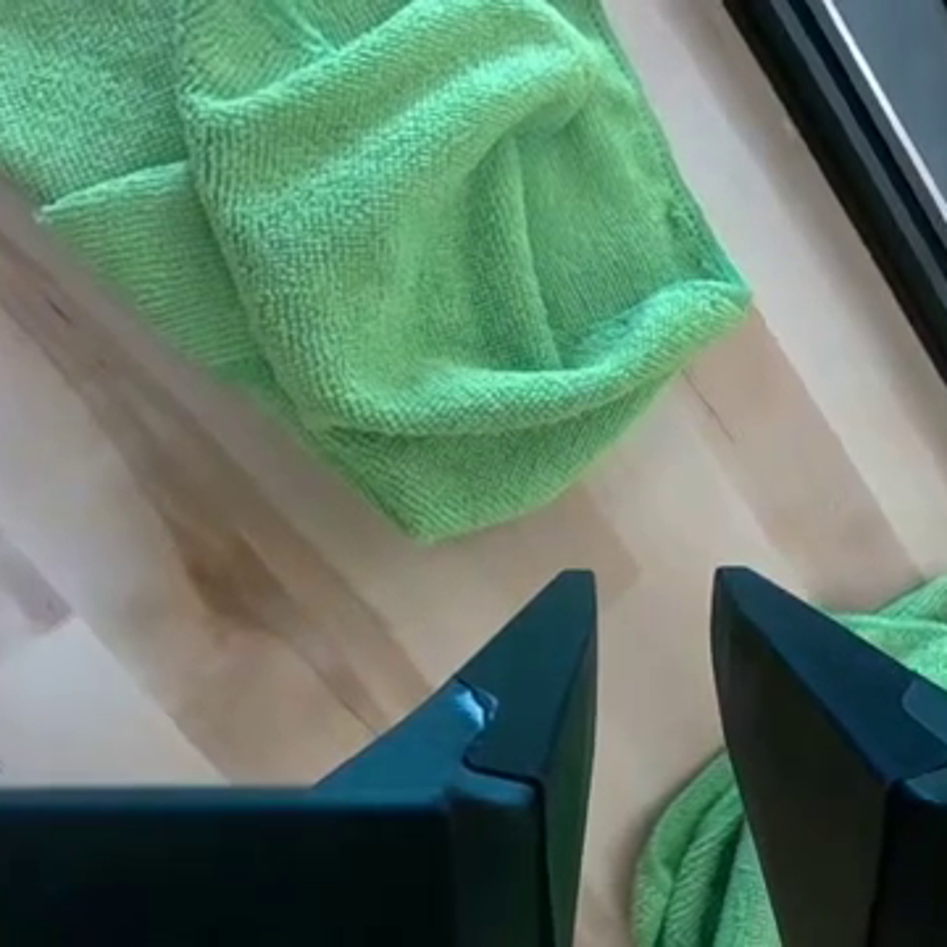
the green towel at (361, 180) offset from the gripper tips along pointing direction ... 12.3 centimetres.
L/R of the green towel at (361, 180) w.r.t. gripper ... Left.
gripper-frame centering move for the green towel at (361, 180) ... Left: 6.7 centimetres, then up: 4.9 centimetres.
